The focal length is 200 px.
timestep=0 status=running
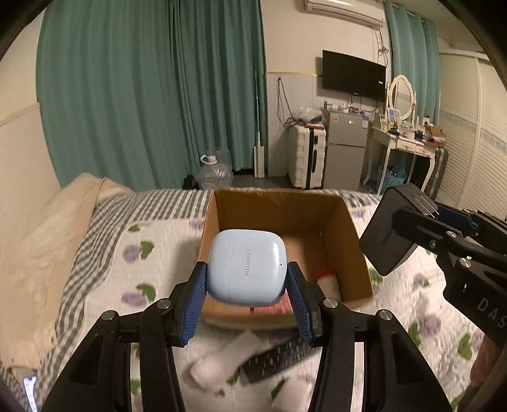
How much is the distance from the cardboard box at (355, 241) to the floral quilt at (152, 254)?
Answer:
around 35.9 cm
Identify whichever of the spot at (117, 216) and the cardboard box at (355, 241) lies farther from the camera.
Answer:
the spot at (117, 216)
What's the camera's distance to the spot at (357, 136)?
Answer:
around 144.1 cm
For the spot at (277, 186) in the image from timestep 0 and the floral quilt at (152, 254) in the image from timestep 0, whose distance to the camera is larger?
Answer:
the spot at (277, 186) in the image from timestep 0
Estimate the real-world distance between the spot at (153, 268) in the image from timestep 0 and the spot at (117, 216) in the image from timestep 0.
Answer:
around 23.2 cm
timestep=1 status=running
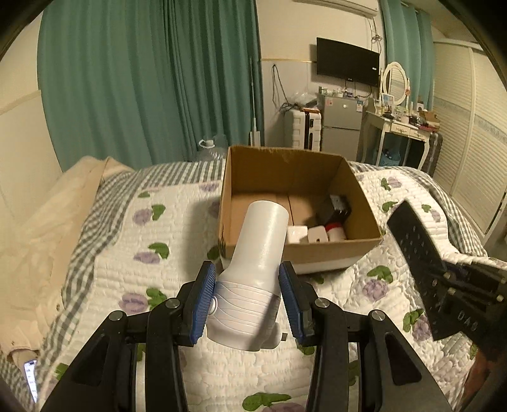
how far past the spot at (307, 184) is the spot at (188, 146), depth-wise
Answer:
around 170.9 cm
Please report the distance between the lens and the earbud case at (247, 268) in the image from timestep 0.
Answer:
around 10.9 cm
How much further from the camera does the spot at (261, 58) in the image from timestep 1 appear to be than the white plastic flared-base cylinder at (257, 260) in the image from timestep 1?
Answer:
around 137.6 cm
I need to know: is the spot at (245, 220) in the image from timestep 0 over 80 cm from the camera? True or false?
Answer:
false
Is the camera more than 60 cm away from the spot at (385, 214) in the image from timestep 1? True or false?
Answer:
false
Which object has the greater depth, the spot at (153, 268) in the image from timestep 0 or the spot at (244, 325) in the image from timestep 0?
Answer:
the spot at (153, 268) in the image from timestep 0
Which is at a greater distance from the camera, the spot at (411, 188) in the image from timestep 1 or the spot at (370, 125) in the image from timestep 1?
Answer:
the spot at (370, 125) in the image from timestep 1
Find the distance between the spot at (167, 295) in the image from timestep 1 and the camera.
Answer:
around 24.2 cm
